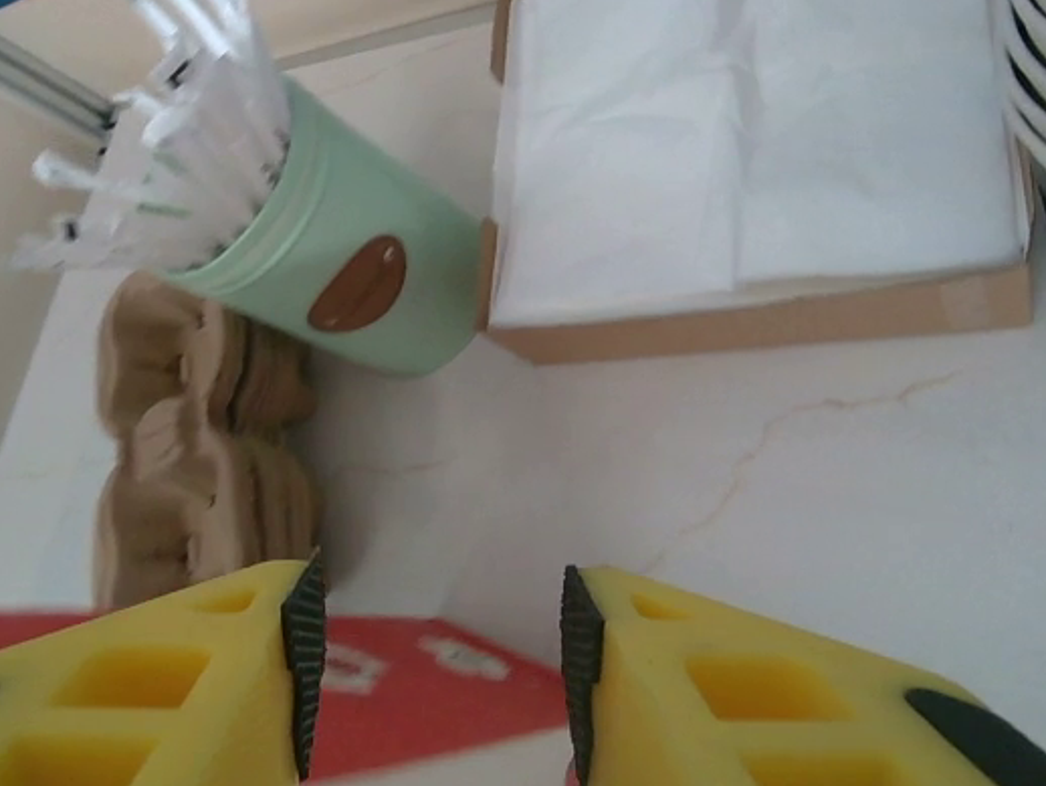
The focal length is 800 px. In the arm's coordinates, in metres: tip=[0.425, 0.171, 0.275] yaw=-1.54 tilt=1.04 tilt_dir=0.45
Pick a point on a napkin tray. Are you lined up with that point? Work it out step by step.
Napkin tray: pixel (764, 314)
Spot straight below the gripper: (839, 662)
Error right in the image ≈ 0.004 m
Error up in the image ≈ 0.121 m
Image right, in the arm's axes = (cos(yaw), sin(yaw)) = (cos(-1.54), sin(-1.54)) = (0.031, -1.000)
Image up, in the arm's axes = (-sin(yaw), cos(yaw)) = (1.000, 0.031)
Move = error right · image right + error up · image up = 0.004 · (0.031, -1.000) + 0.121 · (1.000, 0.031) = (0.121, 0.000) m
Target = tip + move = (0.425, 0.171) + (0.121, 0.000) = (0.546, 0.171) m
Distance to move = √(0.121² + 0.000²) = 0.121 m
Lined up (within 0.02 m)? 0.121 ≥ 0.02, so no
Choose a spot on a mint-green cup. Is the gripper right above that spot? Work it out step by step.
Mint-green cup: pixel (326, 267)
Spot straight below the gripper: (839, 662)
Error right in the image ≈ -0.157 m
Error up in the image ≈ 0.157 m
Image right, in the arm's axes = (cos(yaw), sin(yaw)) = (cos(-1.54), sin(-1.54)) = (0.031, -1.000)
Image up, in the arm's axes = (-sin(yaw), cos(yaw)) = (1.000, 0.031)
Move = error right · image right + error up · image up = -0.157 · (0.031, -1.000) + 0.157 · (1.000, 0.031) = (0.152, 0.162) m
Target = tip + move = (0.425, 0.171) + (0.152, 0.162) = (0.577, 0.333) m
Distance to move = √(0.152² + 0.162²) = 0.222 m
Lined up (within 0.02 m)? 0.222 ≥ 0.02, so no
